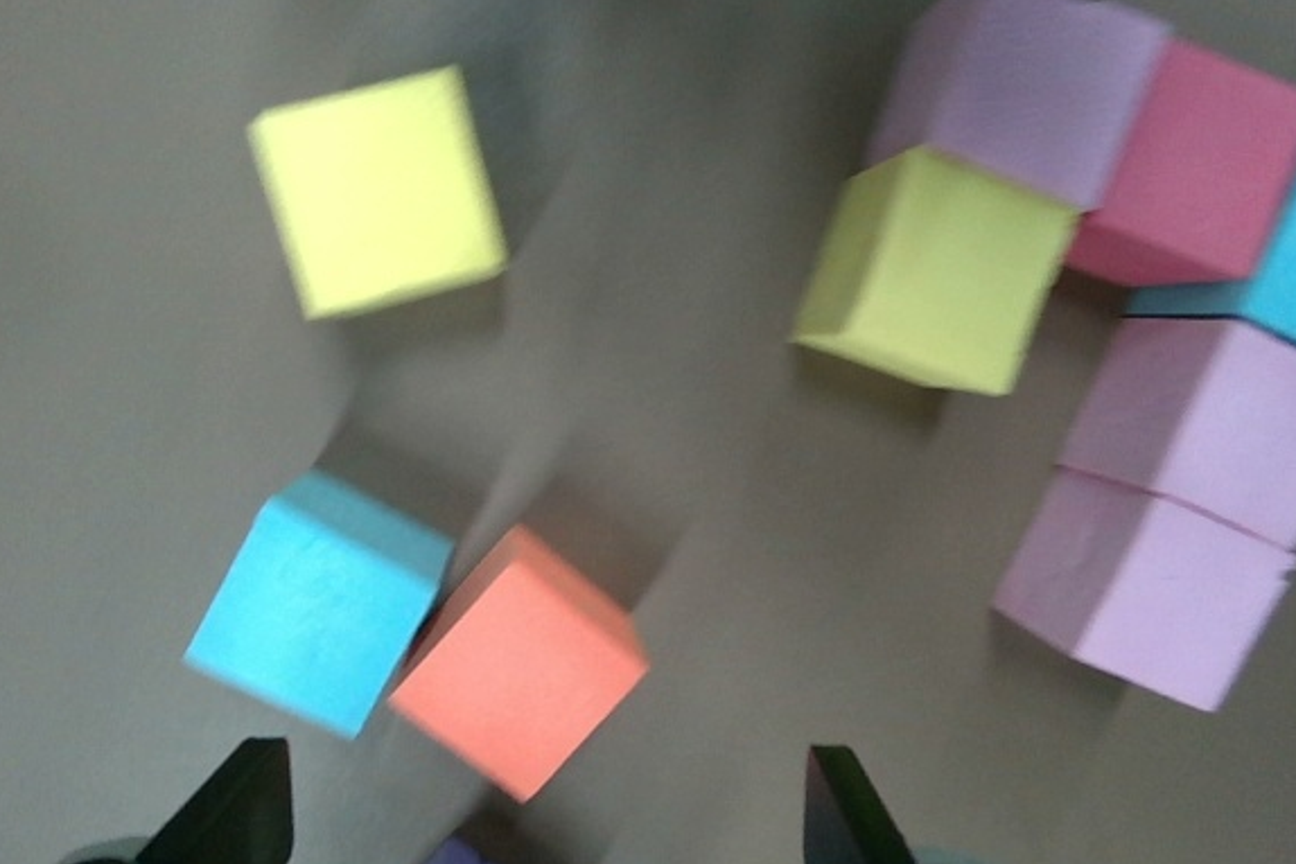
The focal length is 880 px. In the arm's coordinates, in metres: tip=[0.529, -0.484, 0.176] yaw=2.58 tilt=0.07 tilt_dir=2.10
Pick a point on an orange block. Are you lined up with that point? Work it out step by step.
Orange block: pixel (520, 662)
Spot straight below the gripper: (550, 605)
Offset right in the image ≈ -0.010 m
Offset up in the image ≈ -0.019 m
Image right, in the arm's axes = (cos(yaw), sin(yaw)) = (cos(2.58), sin(2.58)) = (-0.846, 0.533)
Image up, in the arm's axes = (-sin(yaw), cos(yaw)) = (-0.533, -0.846)
Move = offset right × image right + offset up × image up = -0.010 × (-0.846, 0.533) + (-0.019) × (-0.533, -0.846) = (0.019, 0.011) m
New position = tip + move = (0.529, -0.484) + (0.019, 0.011) = (0.548, -0.473) m
Distance to move = √(0.019² + 0.011²) = 0.022 m
Lined up (within 0.02 m)? 0.022 ≥ 0.02, so no
